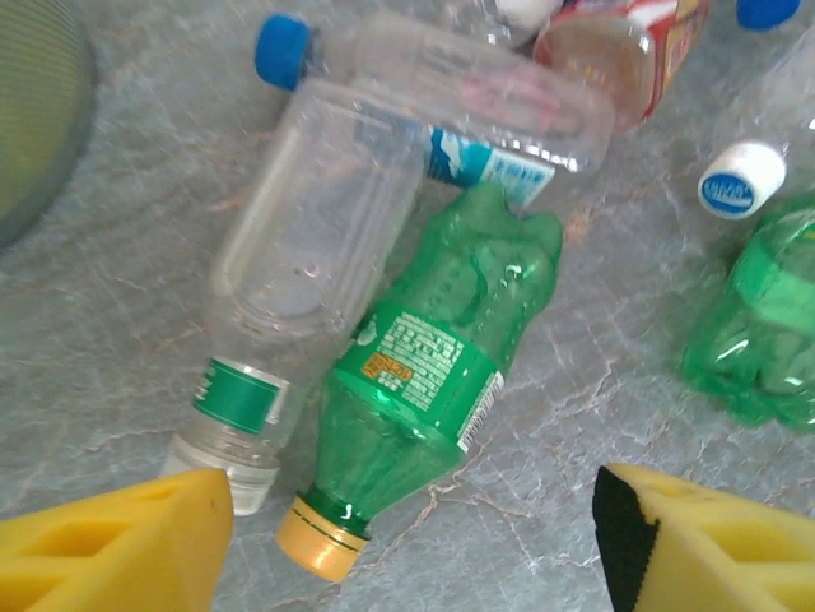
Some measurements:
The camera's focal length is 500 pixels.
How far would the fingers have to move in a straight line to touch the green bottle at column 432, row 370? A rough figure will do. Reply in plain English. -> Estimated at 8 cm.
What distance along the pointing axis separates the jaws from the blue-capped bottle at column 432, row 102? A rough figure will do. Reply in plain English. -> That'd be 16 cm.
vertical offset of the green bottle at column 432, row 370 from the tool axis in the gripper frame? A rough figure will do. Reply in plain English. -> Go 2 cm down.
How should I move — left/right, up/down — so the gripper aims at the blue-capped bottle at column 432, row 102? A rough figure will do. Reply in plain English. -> That's 1 cm right and 6 cm up.
